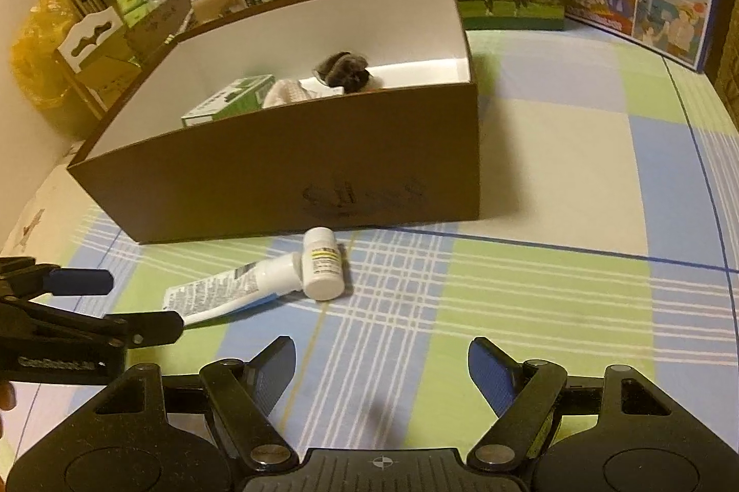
The span of the small white pill bottle from edge to edge is 2.8 cm.
The estimated distance from the small white pill bottle near column 321, row 266 to the tube near column 259, row 283 is 4.8 cm.
A ruler laid along the small white pill bottle would read about 5.3 cm.
From the lens, the tube near column 259, row 283 is about 25.8 cm away.
The estimated depth of the small white pill bottle from the camera is 25.2 cm.
